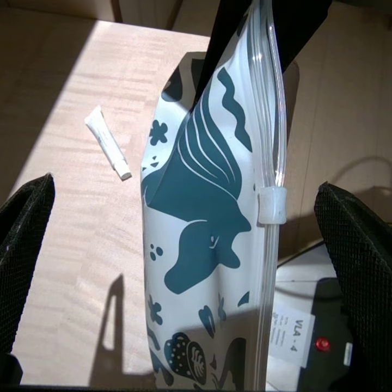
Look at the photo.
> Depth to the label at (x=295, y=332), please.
Estimated at 29 in.
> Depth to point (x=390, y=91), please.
Estimated at 51 in.
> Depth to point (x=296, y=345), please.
Estimated at 28 in.
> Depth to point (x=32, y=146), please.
Estimated at 12 in.
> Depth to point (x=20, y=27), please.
Estimated at 14 in.
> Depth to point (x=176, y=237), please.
Estimated at 6 in.
